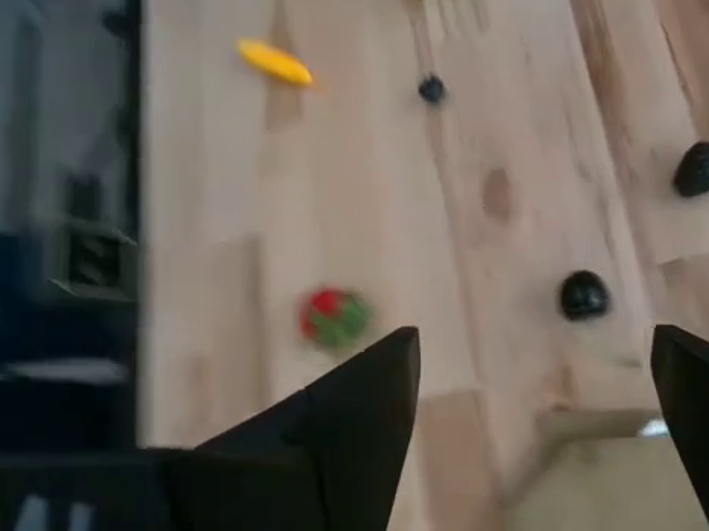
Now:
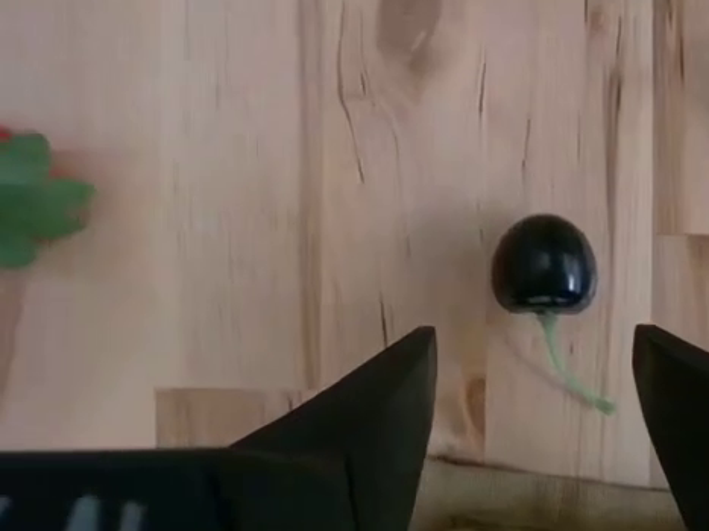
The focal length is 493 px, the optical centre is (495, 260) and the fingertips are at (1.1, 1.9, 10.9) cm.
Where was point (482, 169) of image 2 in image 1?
[544, 257]
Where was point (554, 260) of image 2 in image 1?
[584, 292]
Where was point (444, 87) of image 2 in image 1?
[518, 224]
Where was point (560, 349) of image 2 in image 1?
[603, 339]
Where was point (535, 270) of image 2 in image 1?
[575, 298]
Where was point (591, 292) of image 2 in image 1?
[609, 304]
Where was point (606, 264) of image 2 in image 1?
[618, 290]
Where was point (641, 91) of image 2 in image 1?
[616, 203]
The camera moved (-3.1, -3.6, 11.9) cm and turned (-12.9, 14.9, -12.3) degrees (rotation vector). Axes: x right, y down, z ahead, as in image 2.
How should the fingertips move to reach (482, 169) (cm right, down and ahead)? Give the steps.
Match in image 1: (544, 257)
Lens distortion: small
Corrected for the turn = (544, 257) rotated by (12.9, -14.9, 12.3) degrees = (427, 141)
Disparity in x = 427 − 482 = -55 px
Pixels from centre = 427 − 495 = -68 px
Depth = (focal length × move right − pixels from centre × move ahead) / disparity = (493 × (-3.1) − (-68) × 11.9) / (-55) = (-1528.3 − (-809.2)) / (-55) = -719.1 / (-55) = 13.1 cm
Right of the camera = (x − centre x) × depth / focal length = (482 − 495) × 13.1 / 493 = -0.3 cm
Down from the camera = (y − centre y) × depth / focal length = (169 − 260) × 13.1 / 493 = -2.4 cm
From the fingertips = (right, down, depth) − fingertips = (-0.3, -2.4, 13.1) − (1.1, 1.9, 10.9) = (-1.4, -4.3, 2.2) cm
Between the fingers? no
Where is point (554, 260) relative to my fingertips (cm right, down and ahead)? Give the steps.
Match in image 1: (584, 292)
Lens distortion: small
Corrected for the turn = (584, 292) rotated by (12.9, -14.9, 12.3) degrees = (459, 185)
Disparity in x = 459 − 554 = -95 px
Pixels from centre = 459 − 495 = -36 px
Depth = (focal length × move right − pixels from centre × move ahead) / disparity = (493 × (-3.1) − (-36) × 11.9) / (-95) = (-1528.3 − (-428.4)) / (-95) = -1099.9 / (-95) = 11.6 cm
Right of the camera = (x − centre x) × depth / focal length = (554 − 495) × 11.6 / 493 = 1.4 cm
Down from the camera = (y − centre y) × depth / focal length = (260 − 260) × 11.6 / 493 = 0.0 cm
From the fingertips = (right, down, depth) − fingertips = (1.4, 0.0, 11.6) − (1.1, 1.9, 10.9) = (0.3, -1.9, 0.7) cm
Between the fingers? maybe
